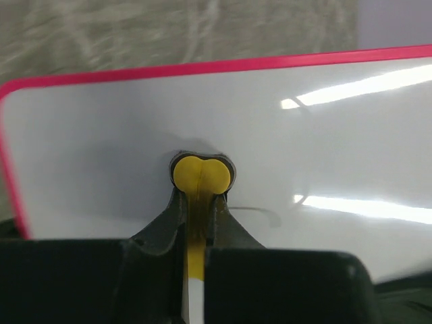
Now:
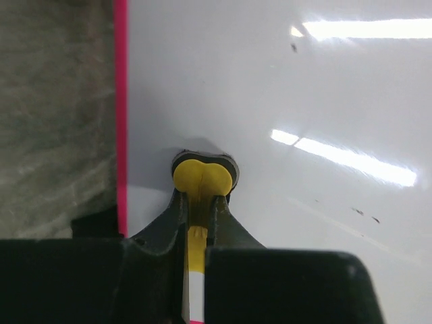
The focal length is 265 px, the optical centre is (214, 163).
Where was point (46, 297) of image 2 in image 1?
on the gripper
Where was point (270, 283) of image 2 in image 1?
on the gripper
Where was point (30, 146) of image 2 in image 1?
out of view
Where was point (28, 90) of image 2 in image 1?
out of view
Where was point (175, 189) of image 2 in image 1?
moved
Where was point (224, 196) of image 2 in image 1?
moved
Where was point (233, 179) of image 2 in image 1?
moved
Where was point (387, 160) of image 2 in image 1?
out of view
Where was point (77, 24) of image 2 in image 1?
out of view
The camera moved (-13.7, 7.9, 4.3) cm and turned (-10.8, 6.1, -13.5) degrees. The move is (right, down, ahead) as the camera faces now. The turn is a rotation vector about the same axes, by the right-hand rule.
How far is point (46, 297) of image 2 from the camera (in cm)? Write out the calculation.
Match in image 1: it moves with the camera, so can't triangulate
Estimated depth ≈ 3.1 cm
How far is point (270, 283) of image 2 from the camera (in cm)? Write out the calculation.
Match in image 1: it moves with the camera, so can't triangulate
Estimated depth ≈ 3.2 cm
